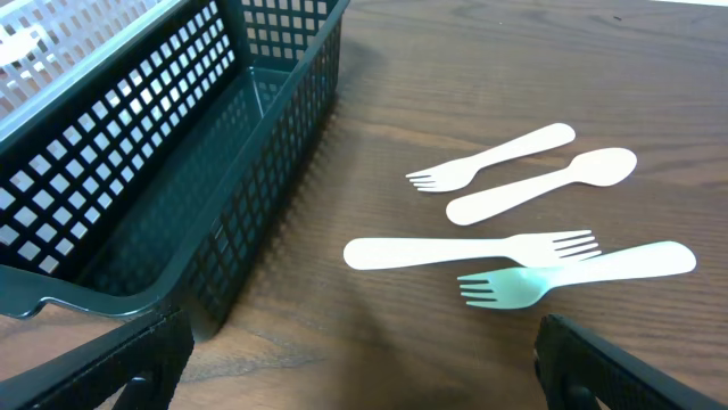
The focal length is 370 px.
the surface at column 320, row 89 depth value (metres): 0.28
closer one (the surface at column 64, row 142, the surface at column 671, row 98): surface at column 64, row 142
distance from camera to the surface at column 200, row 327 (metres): 0.18
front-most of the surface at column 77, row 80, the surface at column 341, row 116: surface at column 77, row 80
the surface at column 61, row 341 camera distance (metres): 0.21
